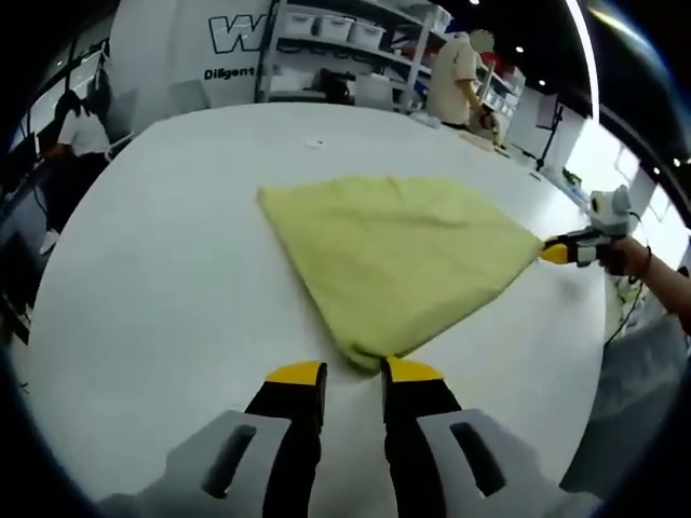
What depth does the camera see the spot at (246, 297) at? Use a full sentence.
The spot at (246, 297) sits 5.7 in from the camera.
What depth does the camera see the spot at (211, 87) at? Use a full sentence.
The spot at (211, 87) sits 57.0 in from the camera.
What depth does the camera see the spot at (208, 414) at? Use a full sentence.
The spot at (208, 414) sits 3.3 in from the camera.
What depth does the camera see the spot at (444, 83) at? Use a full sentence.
The spot at (444, 83) sits 40.5 in from the camera.
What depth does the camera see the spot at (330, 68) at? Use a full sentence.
The spot at (330, 68) sits 76.3 in from the camera.
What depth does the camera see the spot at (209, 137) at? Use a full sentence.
The spot at (209, 137) sits 14.3 in from the camera.
